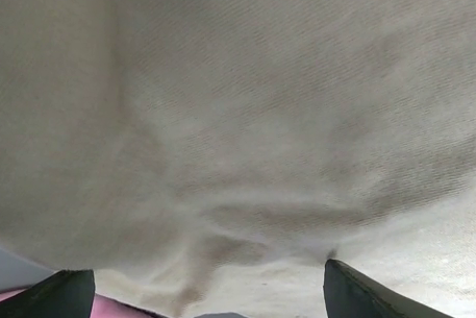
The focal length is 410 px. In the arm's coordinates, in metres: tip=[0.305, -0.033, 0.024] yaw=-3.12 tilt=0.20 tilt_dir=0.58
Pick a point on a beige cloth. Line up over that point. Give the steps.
Beige cloth: at (195, 133)
Spot straight below the gripper: (208, 261)
Error right in the image ≈ -0.004 m
Error up in the image ≈ 0.062 m
Image right, in the arm's axes = (cos(yaw), sin(yaw)) = (cos(-3.12), sin(-3.12)) = (-1.000, -0.022)
Image up, in the arm's axes = (-sin(yaw), cos(yaw)) = (0.022, -1.000)
Move = error right × image right + error up × image up = -0.004 × (-1.000, -0.022) + 0.062 × (0.022, -1.000) = (0.005, -0.062) m
Goal = tip + move = (0.305, -0.033) + (0.005, -0.062) = (0.310, -0.095) m
Distance to move = √(0.005² + (-0.062)²) = 0.062 m
Lined up to begin with (within 0.02 m)? 0.062 ≥ 0.02, so no
